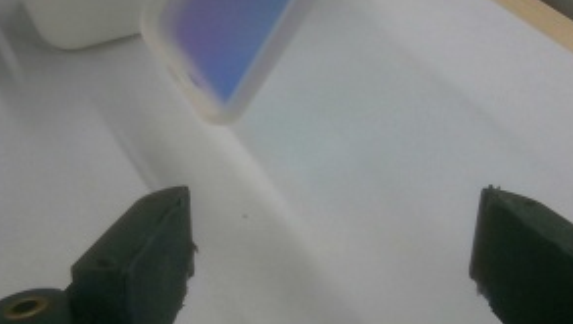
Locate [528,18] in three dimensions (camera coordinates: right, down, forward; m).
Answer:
(0.241, -0.142, 0.425)

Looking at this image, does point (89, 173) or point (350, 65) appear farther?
point (350, 65)

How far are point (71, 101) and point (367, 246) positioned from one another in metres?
0.191

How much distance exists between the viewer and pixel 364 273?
0.681 ft

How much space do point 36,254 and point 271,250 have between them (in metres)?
0.109

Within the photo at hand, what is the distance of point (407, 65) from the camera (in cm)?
31.7

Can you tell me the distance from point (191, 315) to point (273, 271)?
1.68 inches

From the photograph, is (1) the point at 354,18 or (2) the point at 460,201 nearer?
(2) the point at 460,201

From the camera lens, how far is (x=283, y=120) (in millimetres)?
267

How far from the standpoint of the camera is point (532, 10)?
1.435 ft

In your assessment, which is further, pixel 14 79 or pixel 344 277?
pixel 14 79

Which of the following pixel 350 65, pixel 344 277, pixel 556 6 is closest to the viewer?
pixel 344 277

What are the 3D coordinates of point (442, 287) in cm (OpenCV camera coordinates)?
(7.8, 6.3, 20.8)

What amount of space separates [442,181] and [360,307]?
97mm

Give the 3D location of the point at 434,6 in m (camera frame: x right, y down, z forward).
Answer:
(0.129, -0.134, 0.375)

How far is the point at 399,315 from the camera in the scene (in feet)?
0.645

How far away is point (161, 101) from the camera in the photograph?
265 mm

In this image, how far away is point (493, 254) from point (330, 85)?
0.712 feet

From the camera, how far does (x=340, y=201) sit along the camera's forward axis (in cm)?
23.4

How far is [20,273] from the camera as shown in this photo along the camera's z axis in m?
0.189

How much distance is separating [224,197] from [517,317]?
16.6 cm

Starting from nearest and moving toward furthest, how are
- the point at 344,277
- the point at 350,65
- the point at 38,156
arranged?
the point at 344,277
the point at 38,156
the point at 350,65

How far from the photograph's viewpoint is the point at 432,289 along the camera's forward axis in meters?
0.207
